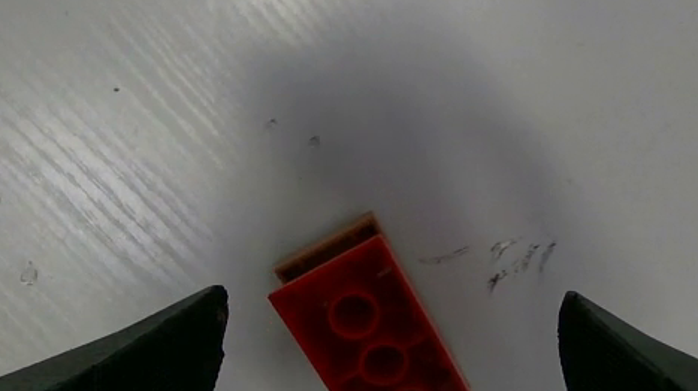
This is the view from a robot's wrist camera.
Measure the gap from the fingertips to the red brick seen at [375, 354].
approx. 1.7 centimetres

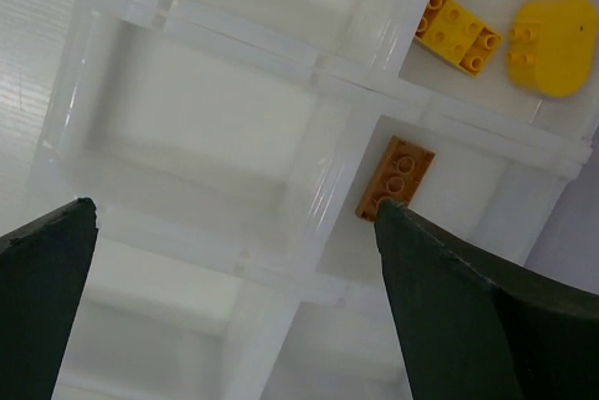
Measure the gap from the fingertips to the yellow-orange brick seen at [457, 30].
approx. 23.7 centimetres

